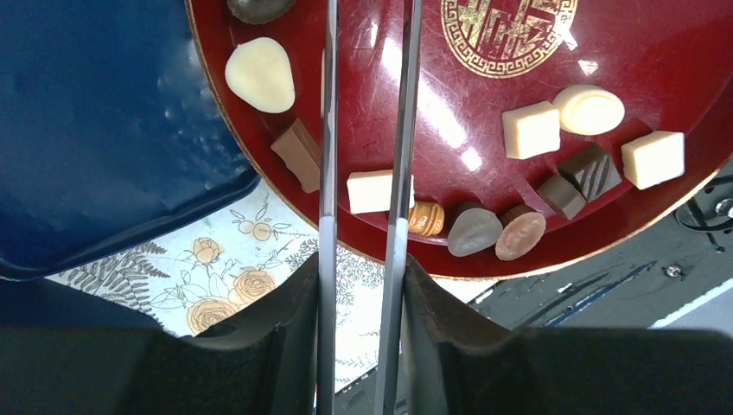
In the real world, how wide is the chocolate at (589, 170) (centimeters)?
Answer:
roughly 2.5 centimetres
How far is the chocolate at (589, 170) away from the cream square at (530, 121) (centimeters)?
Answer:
roughly 4.9 centimetres
